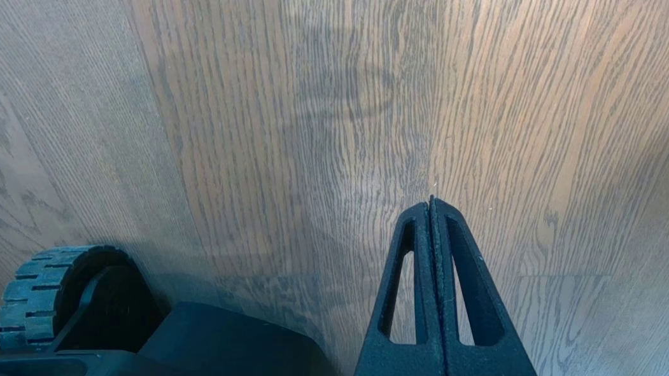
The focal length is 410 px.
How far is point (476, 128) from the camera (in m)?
0.398
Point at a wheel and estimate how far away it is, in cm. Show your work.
Location: (42, 294)
Endpoints: (27, 262), (73, 311)
Span in the image = sqrt((73 - 27)**2 + (311 - 262)**2) = 67 px
Physical span ~ 6.5 cm
Distance from the camera = focal length * physical span / span in the image = 410 * 6.5 / 67 = 39.8 cm
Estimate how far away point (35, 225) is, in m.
0.445
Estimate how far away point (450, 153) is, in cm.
41.3
